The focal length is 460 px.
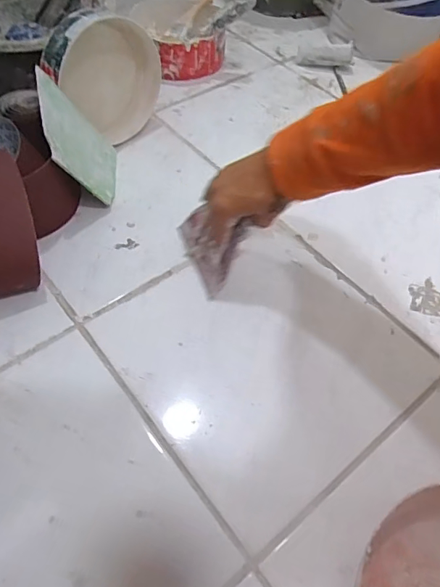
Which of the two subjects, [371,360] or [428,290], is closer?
[371,360]

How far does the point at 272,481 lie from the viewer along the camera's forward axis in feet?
1.439

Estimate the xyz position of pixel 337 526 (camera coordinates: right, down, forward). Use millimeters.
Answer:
(106, 210, 416)

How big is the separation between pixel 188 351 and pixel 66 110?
0.354 metres

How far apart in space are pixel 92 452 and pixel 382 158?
1.247 feet

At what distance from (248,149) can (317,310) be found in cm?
32.5

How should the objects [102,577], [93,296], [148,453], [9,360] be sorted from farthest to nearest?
[93,296] > [9,360] > [148,453] > [102,577]

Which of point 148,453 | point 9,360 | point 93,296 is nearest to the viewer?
point 148,453

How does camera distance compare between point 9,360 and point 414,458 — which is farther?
point 9,360

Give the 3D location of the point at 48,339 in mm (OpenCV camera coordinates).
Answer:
(-192, 52, 513)

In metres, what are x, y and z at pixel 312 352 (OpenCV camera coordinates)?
(0.103, 0.067, 0.515)

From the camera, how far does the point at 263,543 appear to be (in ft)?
1.332

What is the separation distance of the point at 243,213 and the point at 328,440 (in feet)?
0.812

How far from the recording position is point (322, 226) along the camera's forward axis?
62.6cm

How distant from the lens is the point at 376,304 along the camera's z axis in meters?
0.560

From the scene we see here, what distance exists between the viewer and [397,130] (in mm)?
362

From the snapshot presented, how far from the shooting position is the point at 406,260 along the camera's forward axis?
0.597 meters

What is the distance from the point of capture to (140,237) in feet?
1.991

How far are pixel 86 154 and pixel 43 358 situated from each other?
0.280 meters

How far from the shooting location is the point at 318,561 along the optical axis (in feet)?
1.308

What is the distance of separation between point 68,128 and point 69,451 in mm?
391

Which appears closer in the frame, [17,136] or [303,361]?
[303,361]

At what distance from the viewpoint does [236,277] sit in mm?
578
